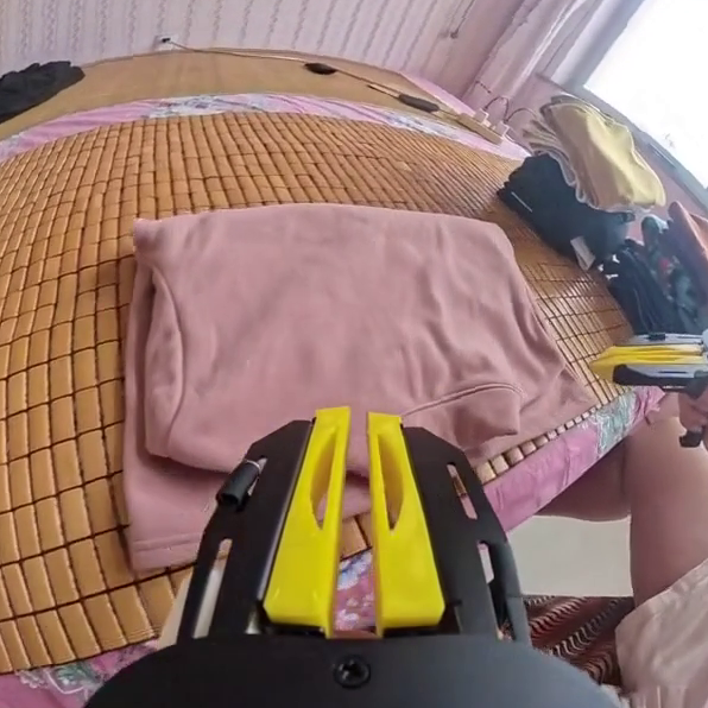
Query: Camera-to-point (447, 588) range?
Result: It's roughly 6 cm from the lens.
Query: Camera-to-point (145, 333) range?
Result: It's roughly 29 cm from the lens.
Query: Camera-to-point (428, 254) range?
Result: It's roughly 43 cm from the lens.
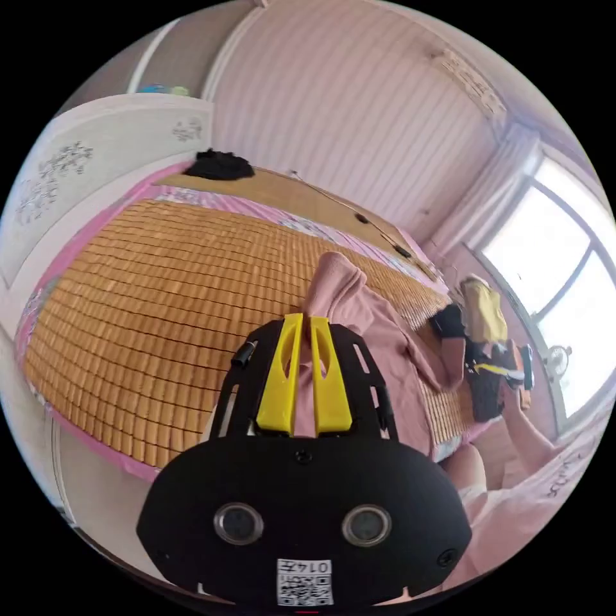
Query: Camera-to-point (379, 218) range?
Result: It's roughly 174 cm from the lens.
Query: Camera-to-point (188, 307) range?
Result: It's roughly 37 cm from the lens.
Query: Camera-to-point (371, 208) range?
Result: It's roughly 178 cm from the lens.
